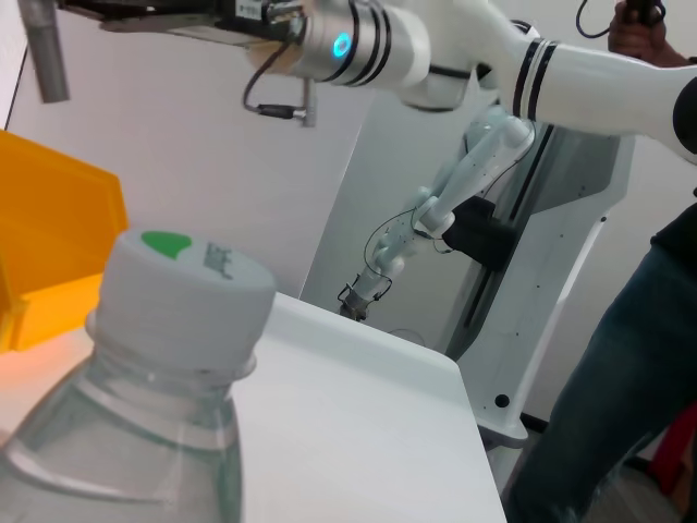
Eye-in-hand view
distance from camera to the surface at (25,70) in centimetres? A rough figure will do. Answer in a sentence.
The surface at (25,70) is at a depth of 81 centimetres.

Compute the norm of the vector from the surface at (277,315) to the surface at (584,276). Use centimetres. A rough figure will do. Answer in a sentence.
Taking depth into account, the surface at (277,315) and the surface at (584,276) are 235 centimetres apart.

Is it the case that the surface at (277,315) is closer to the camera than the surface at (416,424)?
No.

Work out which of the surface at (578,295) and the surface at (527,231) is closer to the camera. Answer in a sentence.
Of the surface at (578,295) and the surface at (527,231), the shallower in depth is the surface at (527,231).

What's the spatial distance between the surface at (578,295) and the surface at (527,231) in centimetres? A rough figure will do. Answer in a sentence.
The estimated distance from the surface at (527,231) to the surface at (578,295) is 94 centimetres.

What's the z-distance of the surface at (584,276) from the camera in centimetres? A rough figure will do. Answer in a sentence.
The surface at (584,276) lies at roughly 278 centimetres from the camera.

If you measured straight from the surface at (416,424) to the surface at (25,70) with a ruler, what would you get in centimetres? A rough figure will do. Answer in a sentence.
A straight line from the surface at (416,424) to the surface at (25,70) would be 63 centimetres long.

